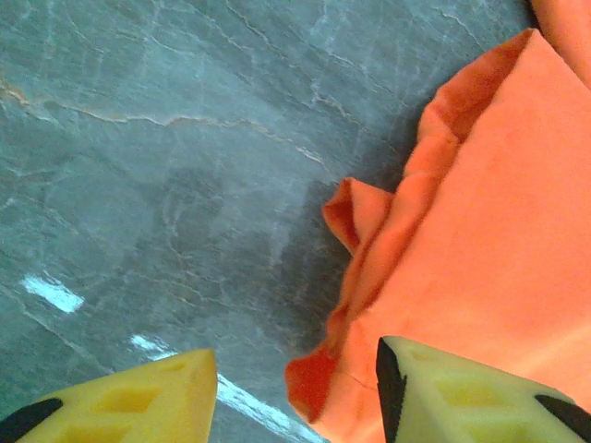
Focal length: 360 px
Query: Compute the depth of the spot at (220, 46) in camera coordinates. Measure in inches.
Result: It's roughly 6.2 in from the lens.
Query: Which of the spot at (361, 424) and the spot at (127, 300) is at the greater distance from the camera?
Result: The spot at (127, 300) is the farther one.
Query: What's the depth of the spot at (441, 161) in this frame in inches?
Result: Estimated at 6.1 in.
Query: How much distance separates the camera from the spot at (311, 162) in inches?
Result: Roughly 6.7 in.
Query: distance from camera to the spot at (558, 121) in inches?
Result: 6.6 in.
Query: How far is it from the spot at (311, 162) over to the spot at (361, 424) in inches?
Result: I'd say 4.3 in.
Query: How far does the spot at (558, 121) sit from the spot at (127, 300) in inches?
Result: Straight line: 8.3 in.
Query: The spot at (359, 207) is how far from the camera in inches?
Result: Close to 5.9 in.
